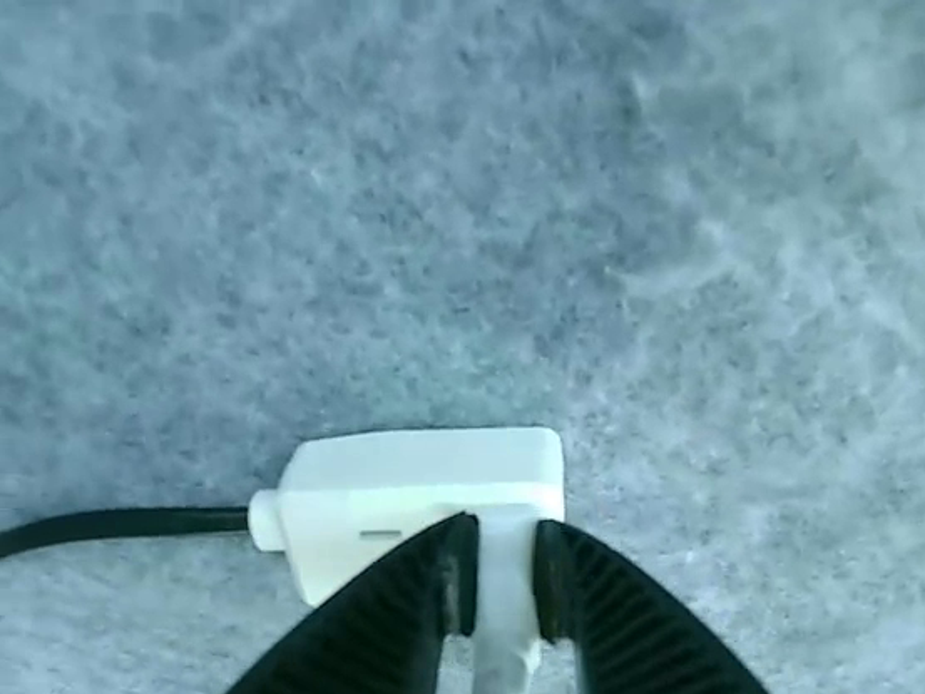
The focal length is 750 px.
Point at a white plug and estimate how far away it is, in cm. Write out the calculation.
Position in the image: (353, 494)
Edges: (256, 543), (558, 437)
Span in pixels = √((558 − 256)² + (543 − 437)²) = 320 px
Actual span ≈ 5.6 cm
Distance from the camera = focal length × actual span ÷ span in pixels = 750 × 5.6 ÷ 320 = 13.1 cm
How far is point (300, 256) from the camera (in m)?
0.12
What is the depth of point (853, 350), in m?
0.12
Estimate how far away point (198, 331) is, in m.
0.12
